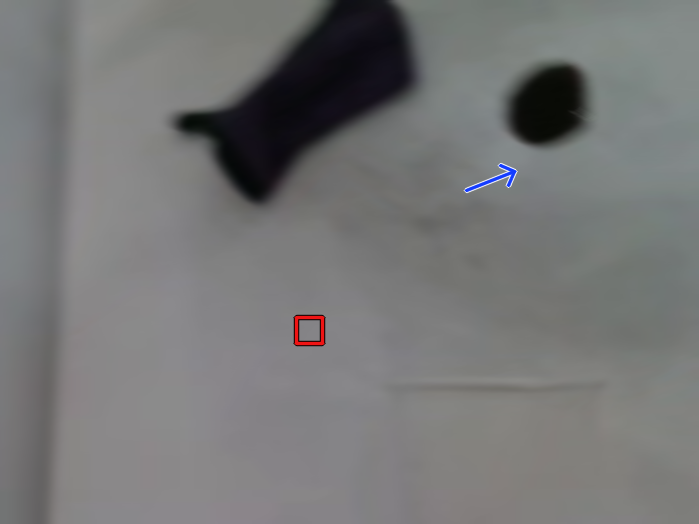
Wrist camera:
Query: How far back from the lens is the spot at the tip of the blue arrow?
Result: Estimated at 27.1 centimetres.
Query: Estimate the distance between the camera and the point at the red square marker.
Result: Close to 29.6 centimetres.
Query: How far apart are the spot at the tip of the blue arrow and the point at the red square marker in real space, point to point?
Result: Straight line: 11.1 centimetres.
